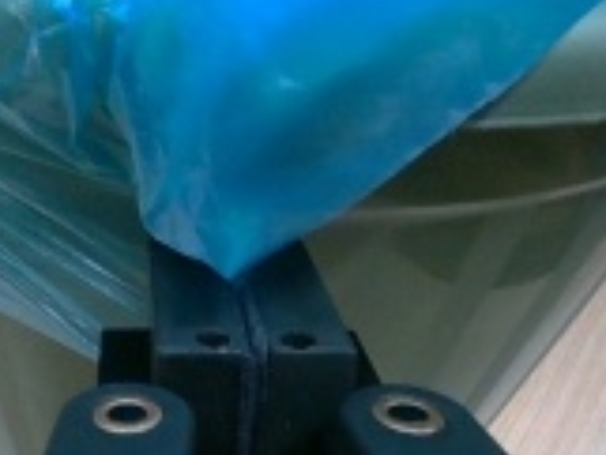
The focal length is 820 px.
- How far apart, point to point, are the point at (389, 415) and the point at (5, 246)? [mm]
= 67
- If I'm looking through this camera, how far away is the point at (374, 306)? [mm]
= 127
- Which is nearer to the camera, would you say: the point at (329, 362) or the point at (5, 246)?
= point at (329, 362)
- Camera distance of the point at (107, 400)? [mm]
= 72
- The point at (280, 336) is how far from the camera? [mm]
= 81
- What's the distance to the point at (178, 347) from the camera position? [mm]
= 79
